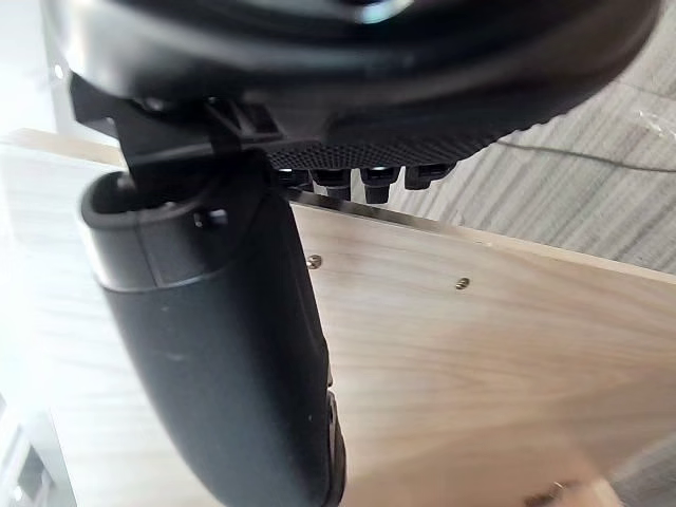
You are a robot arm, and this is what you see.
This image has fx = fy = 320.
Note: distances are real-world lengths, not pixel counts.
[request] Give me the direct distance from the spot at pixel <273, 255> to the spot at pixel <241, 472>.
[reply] 4.2 centimeters
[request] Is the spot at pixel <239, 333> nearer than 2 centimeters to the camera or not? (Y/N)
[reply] N
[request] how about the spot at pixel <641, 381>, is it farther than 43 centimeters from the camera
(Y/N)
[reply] N
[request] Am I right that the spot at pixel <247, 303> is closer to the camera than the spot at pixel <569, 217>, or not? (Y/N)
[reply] Y
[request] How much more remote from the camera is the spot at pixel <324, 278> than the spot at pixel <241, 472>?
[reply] 9.4 centimeters
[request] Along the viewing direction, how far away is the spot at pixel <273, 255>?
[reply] 5.6 centimeters
